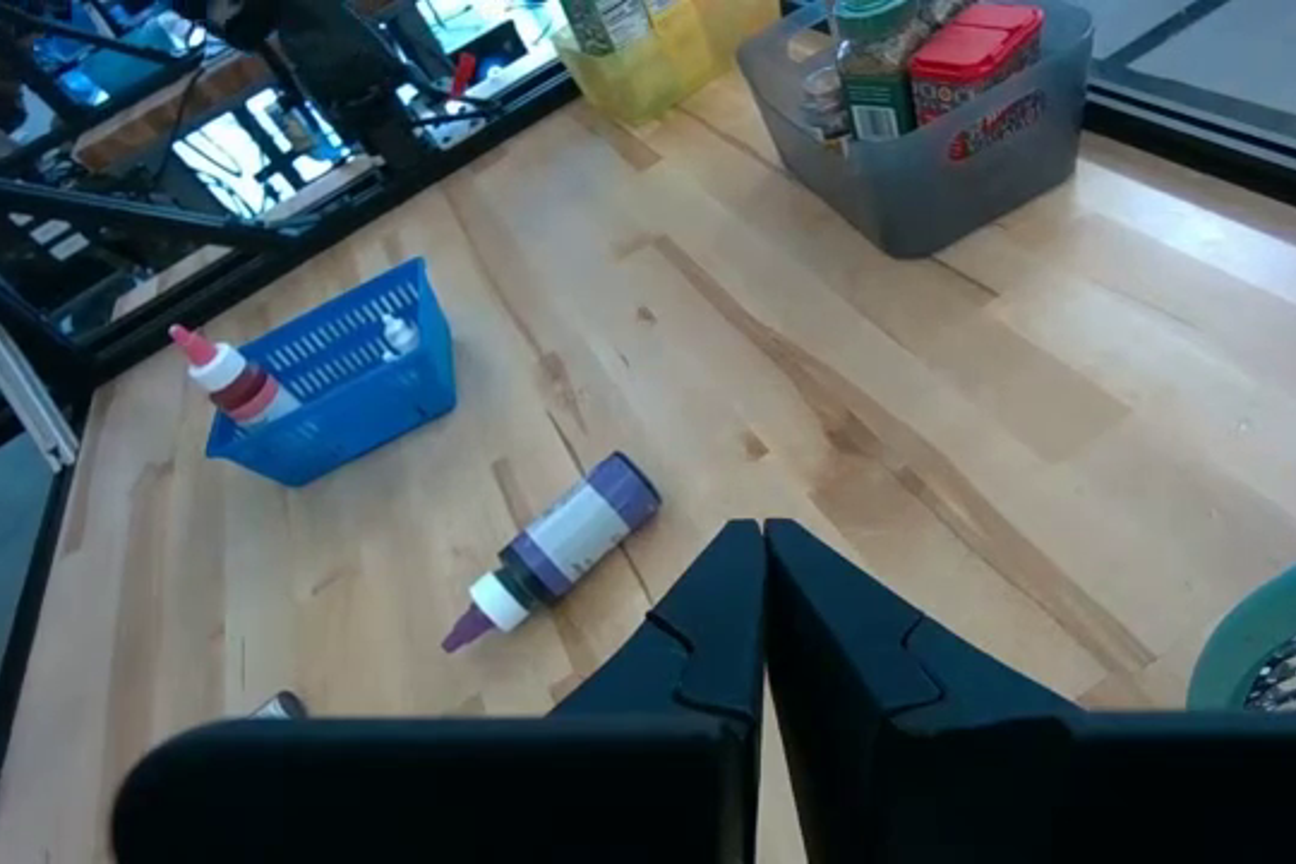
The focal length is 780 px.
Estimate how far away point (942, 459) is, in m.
0.349
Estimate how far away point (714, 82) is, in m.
0.679
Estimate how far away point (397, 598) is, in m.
0.411
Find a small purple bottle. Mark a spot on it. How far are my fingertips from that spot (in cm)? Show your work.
Where the fingertips would meet: at (782, 565), depth: about 10.9 cm
Small purple bottle: at (606, 505), depth: about 36.1 cm
Ahead = object depth - fingertip depth = 36.1 - 10.9 = 25.2 cm
Right of the fingertips: about -5.7 cm
Down from the fingertips: about 1.5 cm
Straight-line distance = sqrt(ahead^2 + right^2 + down^2) = sqrt(25.2^2 + (-5.7)^2 + 1.5^2) = 25.9 cm
